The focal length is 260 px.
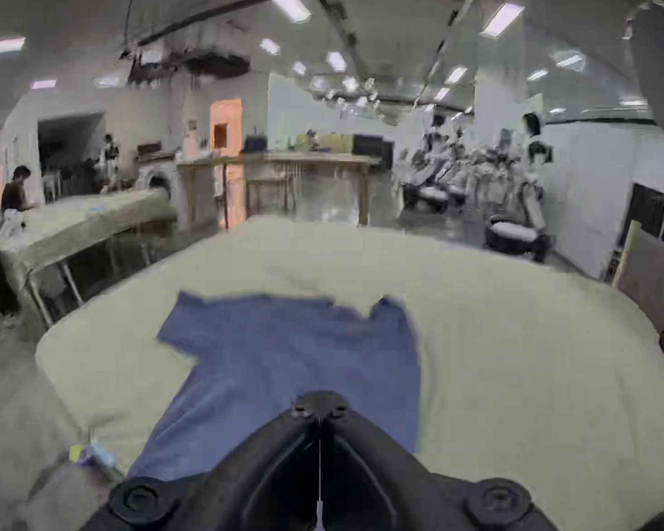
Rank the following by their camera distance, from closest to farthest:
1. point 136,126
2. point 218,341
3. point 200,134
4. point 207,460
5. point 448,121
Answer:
point 207,460 → point 218,341 → point 448,121 → point 136,126 → point 200,134

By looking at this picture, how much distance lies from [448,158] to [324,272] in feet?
11.168

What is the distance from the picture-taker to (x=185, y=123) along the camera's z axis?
5.870 meters

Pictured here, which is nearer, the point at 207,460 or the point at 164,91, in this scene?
the point at 207,460

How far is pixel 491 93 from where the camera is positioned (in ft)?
13.461

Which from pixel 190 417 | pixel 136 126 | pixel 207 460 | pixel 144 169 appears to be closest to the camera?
pixel 207 460

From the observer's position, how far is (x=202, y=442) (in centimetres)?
25.8

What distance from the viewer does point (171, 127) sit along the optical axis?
231.53 inches

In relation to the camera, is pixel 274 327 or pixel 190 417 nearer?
pixel 190 417

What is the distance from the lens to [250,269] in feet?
2.444

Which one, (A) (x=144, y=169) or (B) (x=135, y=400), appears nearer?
(B) (x=135, y=400)

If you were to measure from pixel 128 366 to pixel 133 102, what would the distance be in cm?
785.2

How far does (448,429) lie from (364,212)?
1779 millimetres

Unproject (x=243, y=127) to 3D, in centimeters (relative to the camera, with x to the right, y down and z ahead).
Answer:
(-244.5, -395.6, 640.4)

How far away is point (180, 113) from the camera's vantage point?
5.720 metres

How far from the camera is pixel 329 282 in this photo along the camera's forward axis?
698 mm

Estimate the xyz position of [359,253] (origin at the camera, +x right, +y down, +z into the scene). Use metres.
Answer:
(0.096, -0.044, 0.911)

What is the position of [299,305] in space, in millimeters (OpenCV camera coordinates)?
(-74, 89, 575)

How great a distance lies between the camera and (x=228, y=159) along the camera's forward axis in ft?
6.371

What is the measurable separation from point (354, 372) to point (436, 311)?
296mm

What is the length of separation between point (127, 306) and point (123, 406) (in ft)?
1.080

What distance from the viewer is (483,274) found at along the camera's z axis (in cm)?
82.7

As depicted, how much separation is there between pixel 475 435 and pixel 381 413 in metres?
0.153
